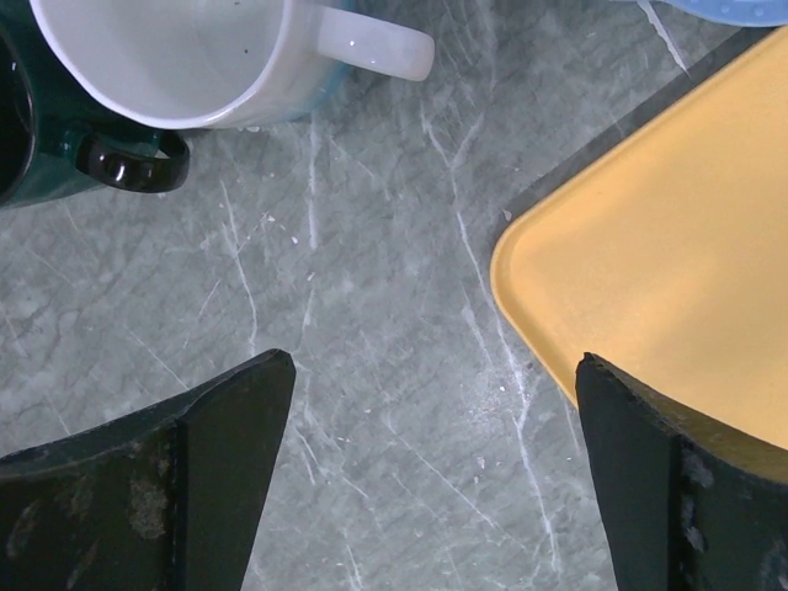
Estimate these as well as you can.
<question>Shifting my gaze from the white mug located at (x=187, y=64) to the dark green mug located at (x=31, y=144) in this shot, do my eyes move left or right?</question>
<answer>left</answer>
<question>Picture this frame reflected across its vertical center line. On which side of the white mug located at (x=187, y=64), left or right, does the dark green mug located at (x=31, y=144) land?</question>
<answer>right</answer>
